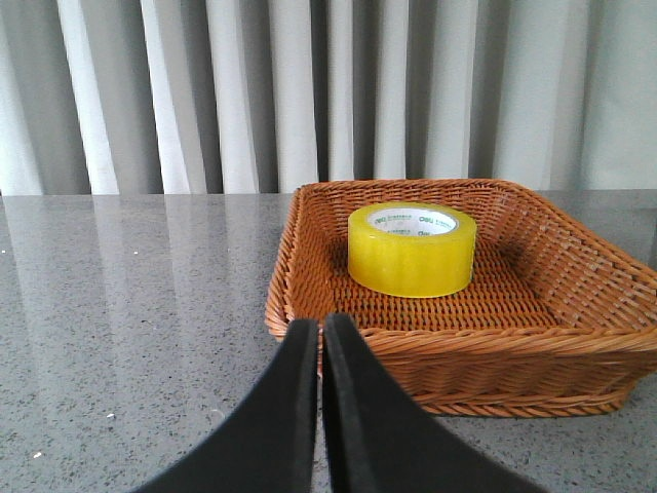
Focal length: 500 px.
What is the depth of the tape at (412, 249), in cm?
42.9
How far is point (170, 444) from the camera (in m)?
0.282
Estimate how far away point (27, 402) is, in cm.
31.9
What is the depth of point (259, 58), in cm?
74.8
